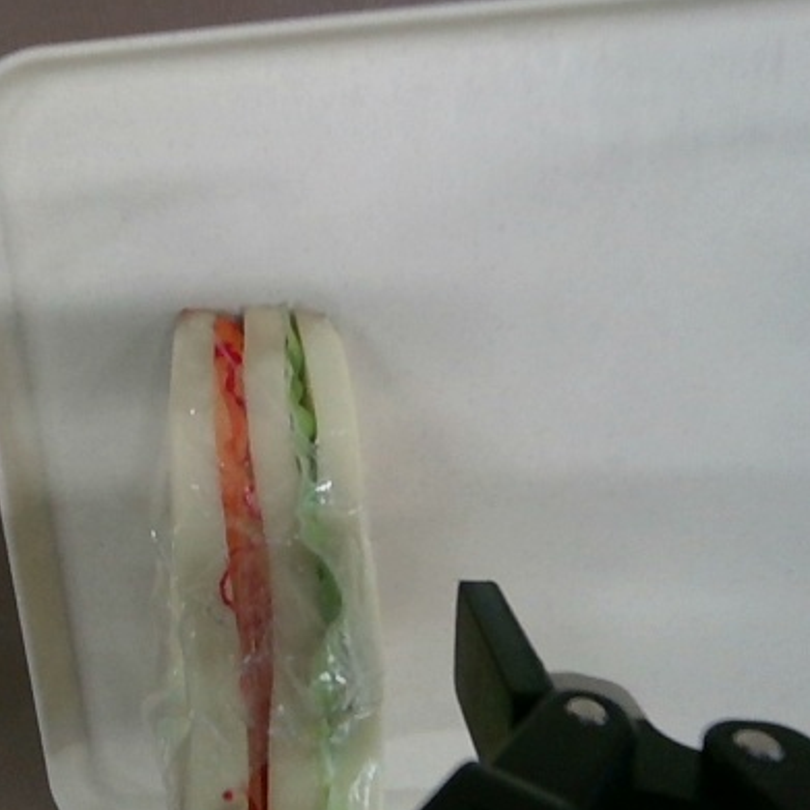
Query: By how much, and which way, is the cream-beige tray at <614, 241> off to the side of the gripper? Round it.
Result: 11 cm right
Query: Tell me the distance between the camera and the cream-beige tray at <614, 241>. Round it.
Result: 23 cm
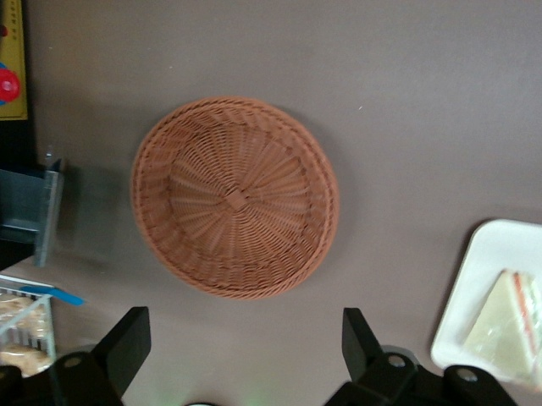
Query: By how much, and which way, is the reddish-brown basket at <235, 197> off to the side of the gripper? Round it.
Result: 4 cm left
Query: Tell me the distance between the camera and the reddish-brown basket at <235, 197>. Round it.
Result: 49 cm
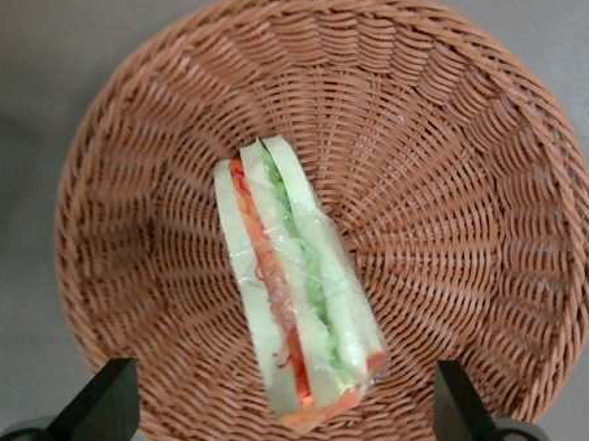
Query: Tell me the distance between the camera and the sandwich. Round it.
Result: 22 cm
